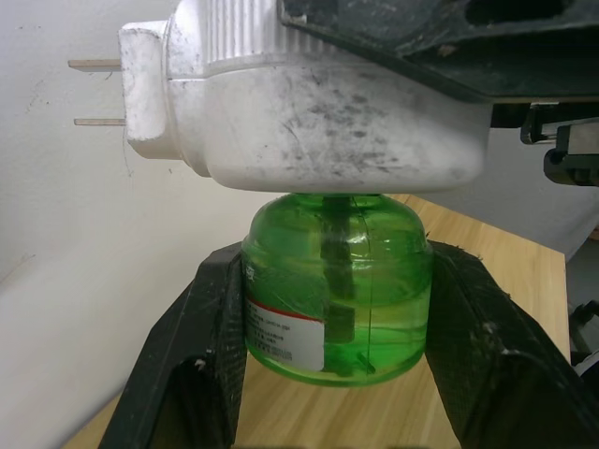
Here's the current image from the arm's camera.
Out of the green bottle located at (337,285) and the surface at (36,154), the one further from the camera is the surface at (36,154).
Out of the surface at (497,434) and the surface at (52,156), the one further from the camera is the surface at (52,156).
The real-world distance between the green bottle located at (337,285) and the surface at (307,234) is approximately 1 centimeter.
